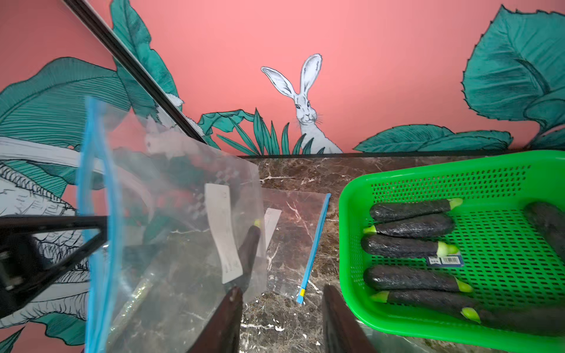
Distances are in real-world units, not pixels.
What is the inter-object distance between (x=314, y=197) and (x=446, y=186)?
0.29 meters

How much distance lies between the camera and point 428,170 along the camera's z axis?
1.227 feet

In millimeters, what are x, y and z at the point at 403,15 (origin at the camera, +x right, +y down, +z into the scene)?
(219, -275, 351)

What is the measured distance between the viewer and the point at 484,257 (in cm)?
34.5

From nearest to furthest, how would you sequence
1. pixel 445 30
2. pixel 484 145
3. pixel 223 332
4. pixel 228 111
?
pixel 223 332
pixel 445 30
pixel 484 145
pixel 228 111

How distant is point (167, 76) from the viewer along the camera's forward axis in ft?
2.24

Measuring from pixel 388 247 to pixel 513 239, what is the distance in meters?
0.20

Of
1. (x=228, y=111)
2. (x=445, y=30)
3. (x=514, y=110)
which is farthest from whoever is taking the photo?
(x=228, y=111)

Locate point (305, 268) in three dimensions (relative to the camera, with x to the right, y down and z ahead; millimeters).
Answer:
(61, 193, 470)

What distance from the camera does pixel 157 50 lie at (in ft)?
2.00

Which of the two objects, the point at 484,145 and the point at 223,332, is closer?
the point at 223,332

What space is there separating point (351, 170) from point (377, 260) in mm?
244

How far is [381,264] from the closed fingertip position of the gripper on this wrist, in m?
0.39

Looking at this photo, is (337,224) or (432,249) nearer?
(432,249)

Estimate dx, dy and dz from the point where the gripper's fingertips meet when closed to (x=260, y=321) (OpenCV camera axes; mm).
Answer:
(-45, 243, 351)

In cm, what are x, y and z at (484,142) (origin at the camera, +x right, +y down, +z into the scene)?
(47.4, -8.4, 45.6)

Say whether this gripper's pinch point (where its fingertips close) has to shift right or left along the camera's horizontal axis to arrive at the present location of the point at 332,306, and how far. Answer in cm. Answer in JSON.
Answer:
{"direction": "right", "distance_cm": 2.0}

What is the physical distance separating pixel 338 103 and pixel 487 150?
0.36 metres

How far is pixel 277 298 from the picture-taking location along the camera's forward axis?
458mm

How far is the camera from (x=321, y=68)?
18.70 inches

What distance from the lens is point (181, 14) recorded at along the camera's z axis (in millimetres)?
500

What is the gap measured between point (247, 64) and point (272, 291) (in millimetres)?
548

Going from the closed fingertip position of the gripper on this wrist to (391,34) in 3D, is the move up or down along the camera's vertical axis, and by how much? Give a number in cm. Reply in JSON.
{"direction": "up", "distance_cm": 31.3}

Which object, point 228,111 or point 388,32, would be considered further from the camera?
point 228,111

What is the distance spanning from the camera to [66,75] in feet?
1.81

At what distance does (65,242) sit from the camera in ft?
1.86

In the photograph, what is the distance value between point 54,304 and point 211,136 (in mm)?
674
